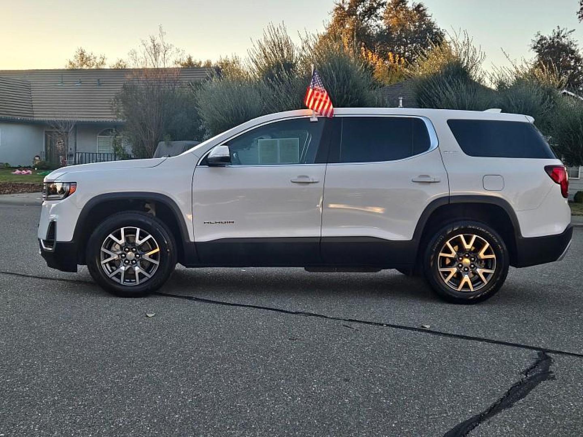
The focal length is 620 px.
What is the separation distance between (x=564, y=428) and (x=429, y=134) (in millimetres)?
3710

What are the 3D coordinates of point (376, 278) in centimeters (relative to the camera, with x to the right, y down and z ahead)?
(106, 76, 773)

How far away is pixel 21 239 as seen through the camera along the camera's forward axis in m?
10.5

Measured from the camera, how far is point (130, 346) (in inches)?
182

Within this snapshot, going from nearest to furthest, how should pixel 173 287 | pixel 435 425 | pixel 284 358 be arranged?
1. pixel 435 425
2. pixel 284 358
3. pixel 173 287

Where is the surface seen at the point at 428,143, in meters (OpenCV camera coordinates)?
(1.42, -0.78, 6.39)

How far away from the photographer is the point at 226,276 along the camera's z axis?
25.0 ft

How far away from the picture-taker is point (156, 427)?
3.26 metres

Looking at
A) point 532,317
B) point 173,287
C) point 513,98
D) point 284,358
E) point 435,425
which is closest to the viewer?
point 435,425

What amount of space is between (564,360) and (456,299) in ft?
5.84

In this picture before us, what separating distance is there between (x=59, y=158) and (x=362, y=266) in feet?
107

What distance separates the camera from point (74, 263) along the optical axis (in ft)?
20.6

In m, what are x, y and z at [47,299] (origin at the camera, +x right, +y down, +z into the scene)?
(-2.42, 0.81, 6.14)

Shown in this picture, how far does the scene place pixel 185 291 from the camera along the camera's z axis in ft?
21.8

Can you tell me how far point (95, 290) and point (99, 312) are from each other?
3.51ft

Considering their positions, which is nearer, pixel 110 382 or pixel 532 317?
pixel 110 382

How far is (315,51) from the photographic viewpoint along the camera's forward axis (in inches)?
830

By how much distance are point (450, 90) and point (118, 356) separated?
686 inches

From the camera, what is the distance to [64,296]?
20.6 ft

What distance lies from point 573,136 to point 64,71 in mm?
32286

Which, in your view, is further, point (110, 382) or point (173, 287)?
point (173, 287)

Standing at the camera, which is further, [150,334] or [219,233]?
[219,233]

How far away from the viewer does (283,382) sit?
12.8ft
